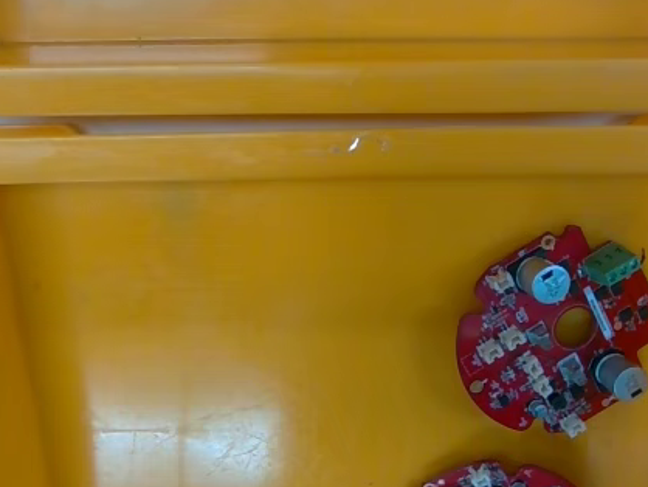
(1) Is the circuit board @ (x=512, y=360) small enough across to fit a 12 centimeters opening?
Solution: yes
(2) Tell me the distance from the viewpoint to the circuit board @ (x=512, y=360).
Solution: About 26.3 centimeters.
